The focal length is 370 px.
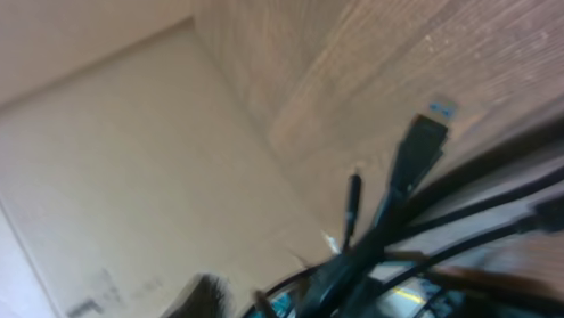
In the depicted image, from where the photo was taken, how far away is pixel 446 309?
51.7cm

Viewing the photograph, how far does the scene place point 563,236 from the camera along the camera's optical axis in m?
0.328

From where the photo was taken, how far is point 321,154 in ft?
2.344

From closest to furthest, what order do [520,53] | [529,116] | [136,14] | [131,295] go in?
[520,53]
[529,116]
[136,14]
[131,295]

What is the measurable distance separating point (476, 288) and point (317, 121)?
339 millimetres

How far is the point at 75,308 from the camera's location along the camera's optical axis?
34.66 inches

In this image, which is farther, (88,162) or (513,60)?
(88,162)

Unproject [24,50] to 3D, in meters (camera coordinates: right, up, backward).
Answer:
(-0.545, 0.229, -0.747)

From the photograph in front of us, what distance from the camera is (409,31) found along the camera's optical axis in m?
0.350

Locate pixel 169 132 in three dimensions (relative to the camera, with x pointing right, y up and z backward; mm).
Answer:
(-309, 71, -995)

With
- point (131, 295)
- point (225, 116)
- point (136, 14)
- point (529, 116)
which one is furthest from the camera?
point (225, 116)

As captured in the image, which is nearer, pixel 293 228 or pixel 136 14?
pixel 136 14

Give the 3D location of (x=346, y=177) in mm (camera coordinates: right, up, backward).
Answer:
(115, -33, -668)

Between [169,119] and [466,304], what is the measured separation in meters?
0.815

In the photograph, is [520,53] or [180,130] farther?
[180,130]

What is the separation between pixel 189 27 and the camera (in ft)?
3.461

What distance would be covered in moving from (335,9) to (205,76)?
26.60 inches

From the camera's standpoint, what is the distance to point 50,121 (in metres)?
0.953

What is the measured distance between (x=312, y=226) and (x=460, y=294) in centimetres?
56.2

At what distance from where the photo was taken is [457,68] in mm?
326

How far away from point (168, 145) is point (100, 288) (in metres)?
0.401

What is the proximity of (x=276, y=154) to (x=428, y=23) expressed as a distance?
700 mm

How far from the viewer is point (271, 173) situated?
3.361 ft
